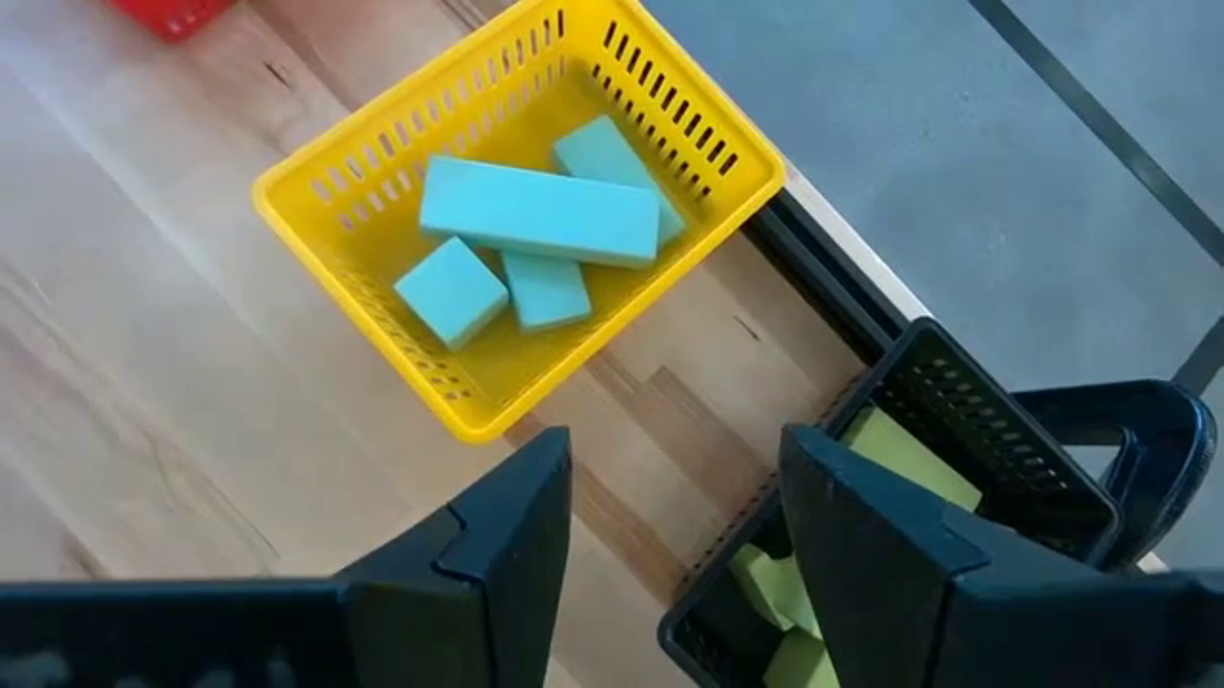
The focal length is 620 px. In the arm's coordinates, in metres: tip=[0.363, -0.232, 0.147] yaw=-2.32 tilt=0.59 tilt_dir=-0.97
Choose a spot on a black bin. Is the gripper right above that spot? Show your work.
Black bin: pixel (978, 444)
Going straight down, the gripper lands at: (596, 469)
Offset right in the picture ~ 0.158 m
Offset up in the picture ~ 0.011 m
Picture right, in the arm's axes = (cos(yaw), sin(yaw)) = (cos(-2.32), sin(-2.32)) = (-0.681, -0.732)
Picture up, in the arm's axes = (-sin(yaw), cos(yaw)) = (0.732, -0.681)
Move = offset right * picture right + offset up * picture up = 0.158 * (-0.681, -0.732) + 0.011 * (0.732, -0.681) = (-0.100, -0.123) m
Goal = tip + move = (0.363, -0.232) + (-0.100, -0.123) = (0.263, -0.355) m
Distance to move = sqrt((-0.100)**2 + (-0.123)**2) = 0.159 m
Lined up (within 0.02 m)? 0.159 >= 0.02, so no
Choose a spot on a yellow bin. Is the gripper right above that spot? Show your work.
Yellow bin: pixel (406, 215)
Going straight down, the gripper lands at: (596, 469)
Offset right in the picture ~ -0.081 m
Offset up in the picture ~ 0.101 m
Picture right, in the arm's axes = (cos(yaw), sin(yaw)) = (cos(-2.32), sin(-2.32)) = (-0.681, -0.732)
Picture up, in the arm's axes = (-sin(yaw), cos(yaw)) = (0.732, -0.681)
Move = offset right * picture right + offset up * picture up = -0.081 * (-0.681, -0.732) + 0.101 * (0.732, -0.681) = (0.129, -0.009) m
Goal = tip + move = (0.363, -0.232) + (0.129, -0.009) = (0.492, -0.241) m
Distance to move = sqrt(0.129**2 + (-0.009)**2) = 0.129 m
Lined up (within 0.02 m)? 0.129 >= 0.02, so no
